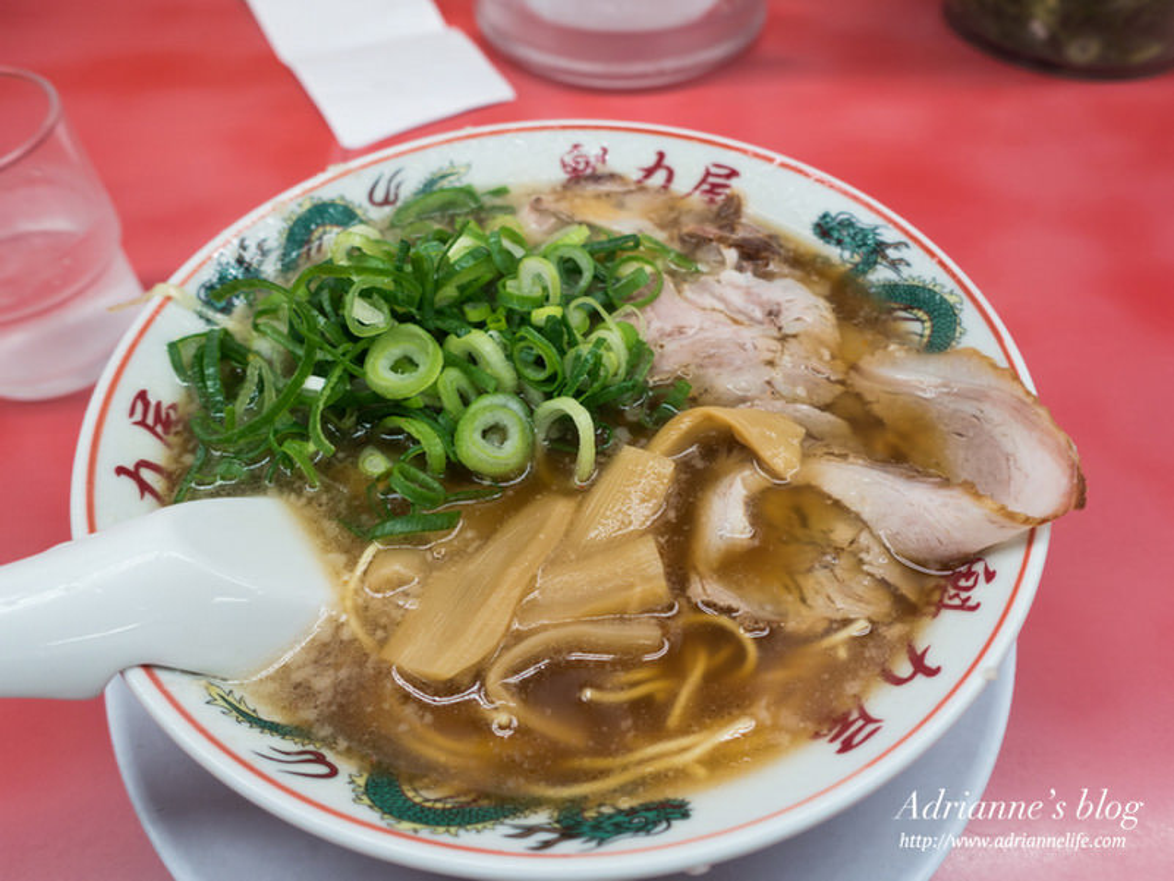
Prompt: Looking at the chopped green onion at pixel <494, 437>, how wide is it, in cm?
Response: 1.8 centimeters

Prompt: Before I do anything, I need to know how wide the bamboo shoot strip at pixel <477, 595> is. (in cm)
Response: 1.7 centimeters

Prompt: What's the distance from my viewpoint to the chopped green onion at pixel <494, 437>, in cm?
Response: 28.6 centimeters

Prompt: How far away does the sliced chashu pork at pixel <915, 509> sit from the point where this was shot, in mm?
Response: 260 millimeters

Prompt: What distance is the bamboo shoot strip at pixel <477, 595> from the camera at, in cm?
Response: 25.6 centimeters

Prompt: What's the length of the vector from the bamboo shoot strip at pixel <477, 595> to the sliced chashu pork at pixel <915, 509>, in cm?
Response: 9.2 centimeters

